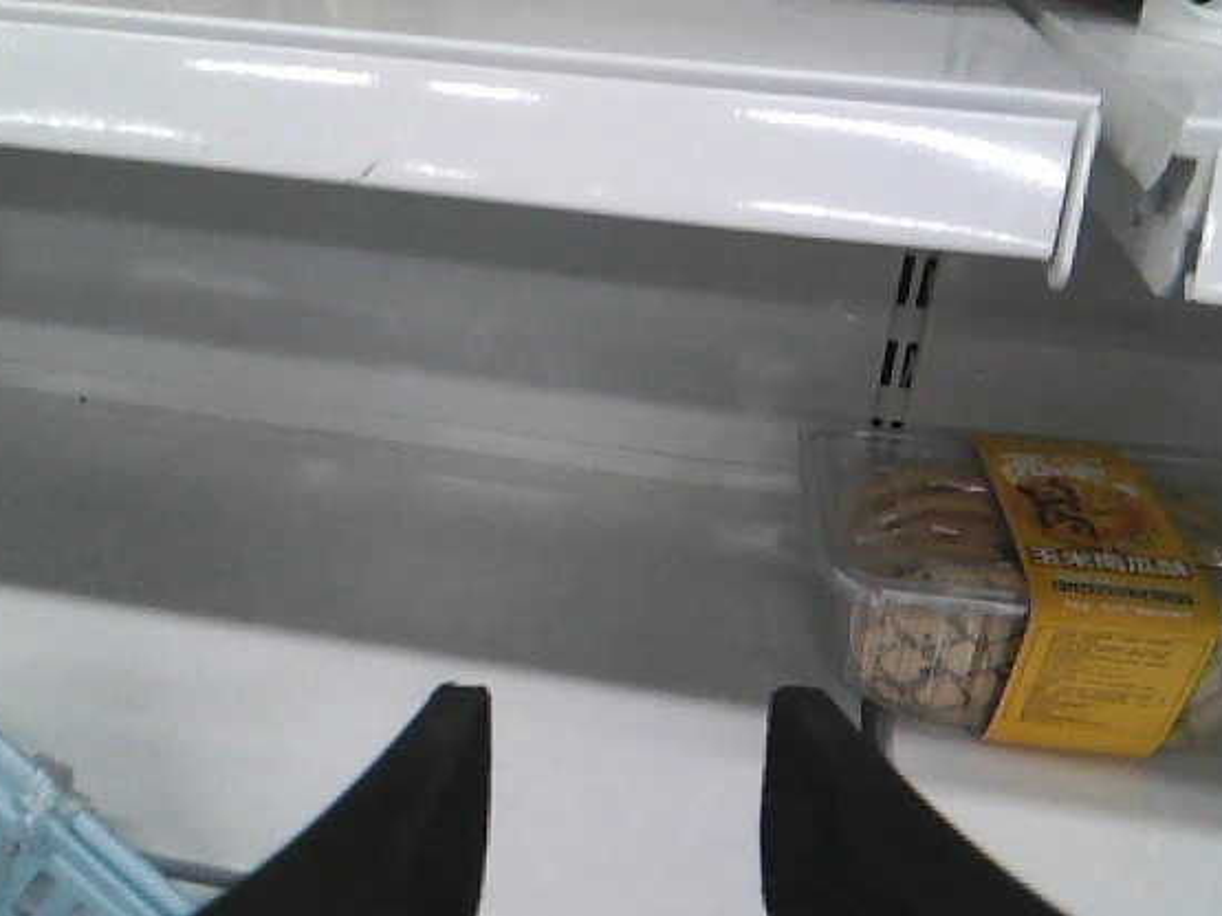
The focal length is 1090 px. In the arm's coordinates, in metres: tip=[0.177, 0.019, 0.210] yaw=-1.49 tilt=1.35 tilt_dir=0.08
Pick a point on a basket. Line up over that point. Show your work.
Basket: at (1, 901)
Going straight down, the gripper lands: below the image
Offset right in the image ≈ -0.196 m
Offset up in the image ≈ 0.143 m
Image right, in the arm's axes = (cos(yaw), sin(yaw)) = (cos(-1.49), sin(-1.49)) = (0.081, -0.997)
Image up, in the arm's axes = (-sin(yaw), cos(yaw)) = (0.997, 0.081)
Move = offset right × image right + offset up × image up = -0.196 × (0.081, -0.997) + 0.143 × (0.997, 0.081) = (0.127, 0.207) m
Target = tip + move = (0.177, 0.019) + (0.127, 0.207) = (0.304, 0.226) m
Distance to move = √(0.127² + 0.207²) = 0.243 m
Lined up to begin with (within 0.02 m)? 0.243 ≥ 0.02, so no
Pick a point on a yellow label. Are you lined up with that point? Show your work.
Yellow label: at (1055, 584)
Going straight down, the gripper lands: below the image
Offset right in the image ≈ 0.180 m
Offset up in the image ≈ 0.259 m
Image right, in the arm's axes = (cos(yaw), sin(yaw)) = (cos(-1.49), sin(-1.49)) = (0.081, -0.997)
Image up, in the arm's axes = (-sin(yaw), cos(yaw)) = (0.997, 0.081)
Move = offset right × image right + offset up × image up = 0.180 × (0.081, -0.997) + 0.259 × (0.997, 0.081) = (0.273, -0.158) m
Target = tip + move = (0.177, 0.019) + (0.273, -0.158) = (0.450, -0.139) m
Distance to move = √(0.273² + (-0.158)²) = 0.315 m
Lined up (within 0.02 m)? 0.315 ≥ 0.02, so no
